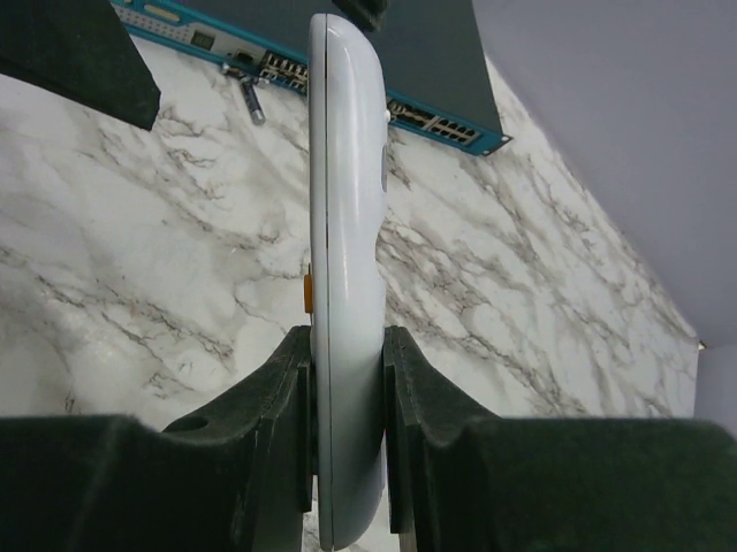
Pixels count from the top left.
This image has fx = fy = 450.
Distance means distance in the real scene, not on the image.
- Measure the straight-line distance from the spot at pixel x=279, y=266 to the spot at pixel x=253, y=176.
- approximately 8.1 centimetres
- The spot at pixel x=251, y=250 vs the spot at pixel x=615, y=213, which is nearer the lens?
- the spot at pixel x=251, y=250
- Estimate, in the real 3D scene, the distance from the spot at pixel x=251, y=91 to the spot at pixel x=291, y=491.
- approximately 37.9 centimetres
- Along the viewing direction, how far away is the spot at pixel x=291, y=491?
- approximately 9.2 centimetres
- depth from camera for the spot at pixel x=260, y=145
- approximately 39.2 centimetres
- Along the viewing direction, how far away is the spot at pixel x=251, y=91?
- approximately 39.6 centimetres
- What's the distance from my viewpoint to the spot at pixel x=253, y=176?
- approximately 37.8 centimetres
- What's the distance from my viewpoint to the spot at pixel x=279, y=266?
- approximately 36.5 centimetres
